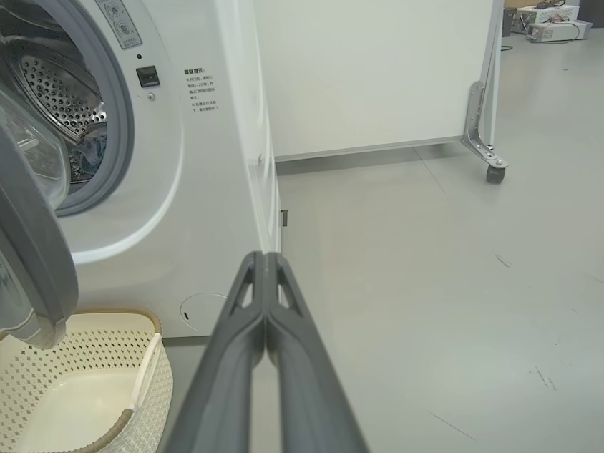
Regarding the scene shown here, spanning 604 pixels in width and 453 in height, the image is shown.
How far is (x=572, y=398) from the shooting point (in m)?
0.558

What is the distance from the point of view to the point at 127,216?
19.33 inches

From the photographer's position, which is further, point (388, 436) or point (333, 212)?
point (333, 212)

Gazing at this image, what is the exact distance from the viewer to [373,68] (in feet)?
3.389

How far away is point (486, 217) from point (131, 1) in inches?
35.36

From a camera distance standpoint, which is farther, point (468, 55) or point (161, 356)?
point (468, 55)

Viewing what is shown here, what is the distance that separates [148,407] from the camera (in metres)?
0.452

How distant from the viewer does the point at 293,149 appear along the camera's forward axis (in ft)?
3.740

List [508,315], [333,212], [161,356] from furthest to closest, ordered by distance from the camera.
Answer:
[333,212] → [508,315] → [161,356]

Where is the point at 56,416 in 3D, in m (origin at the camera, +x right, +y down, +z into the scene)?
(-0.427, 0.334, 0.548)

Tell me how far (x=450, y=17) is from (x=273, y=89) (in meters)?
0.500

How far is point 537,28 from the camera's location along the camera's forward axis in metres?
2.486

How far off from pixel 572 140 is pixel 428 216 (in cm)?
66.4

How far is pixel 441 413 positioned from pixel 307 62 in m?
0.884

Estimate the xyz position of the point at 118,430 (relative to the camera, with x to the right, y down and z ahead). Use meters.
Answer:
(-0.215, 0.242, 0.382)

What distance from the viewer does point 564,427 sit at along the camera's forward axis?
0.523 metres

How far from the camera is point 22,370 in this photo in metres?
0.533

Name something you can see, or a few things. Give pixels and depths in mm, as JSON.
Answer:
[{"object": "clothes", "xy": [91, 154], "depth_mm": 566}]
